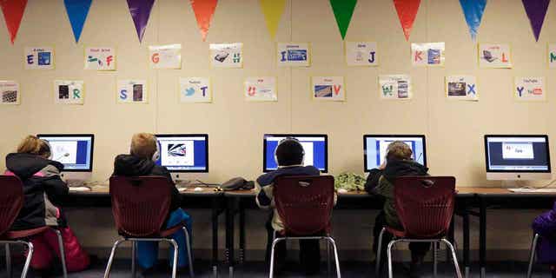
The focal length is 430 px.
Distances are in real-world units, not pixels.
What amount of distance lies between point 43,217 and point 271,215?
1459 mm

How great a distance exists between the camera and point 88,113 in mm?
3699

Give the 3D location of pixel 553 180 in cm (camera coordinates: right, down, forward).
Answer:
(229, 34, 356)

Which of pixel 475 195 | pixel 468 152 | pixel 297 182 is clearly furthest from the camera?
pixel 468 152

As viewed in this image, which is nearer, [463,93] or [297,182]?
[297,182]

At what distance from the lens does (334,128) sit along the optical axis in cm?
363

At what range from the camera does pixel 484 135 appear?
3.45 meters

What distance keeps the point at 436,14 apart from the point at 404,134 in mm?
1066

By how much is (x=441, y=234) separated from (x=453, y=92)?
1551 mm

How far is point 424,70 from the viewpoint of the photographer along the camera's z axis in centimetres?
363

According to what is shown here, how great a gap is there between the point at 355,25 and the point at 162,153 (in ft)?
6.34

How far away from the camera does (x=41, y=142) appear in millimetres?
2898

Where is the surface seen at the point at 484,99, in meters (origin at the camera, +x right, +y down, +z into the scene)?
(1.74, -0.33, 3.62)

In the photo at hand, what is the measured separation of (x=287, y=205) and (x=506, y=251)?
7.33 ft

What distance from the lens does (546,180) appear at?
3.53m

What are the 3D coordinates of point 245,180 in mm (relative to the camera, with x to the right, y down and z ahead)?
(-254, 322, 3340)

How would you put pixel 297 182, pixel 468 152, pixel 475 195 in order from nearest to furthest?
pixel 297 182
pixel 475 195
pixel 468 152

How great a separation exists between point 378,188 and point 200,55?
1.89 m

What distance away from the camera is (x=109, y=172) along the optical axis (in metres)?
3.68

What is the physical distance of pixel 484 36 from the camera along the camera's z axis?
3.63 m

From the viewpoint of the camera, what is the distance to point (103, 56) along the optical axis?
3.70 metres

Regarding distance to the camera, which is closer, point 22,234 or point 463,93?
point 22,234
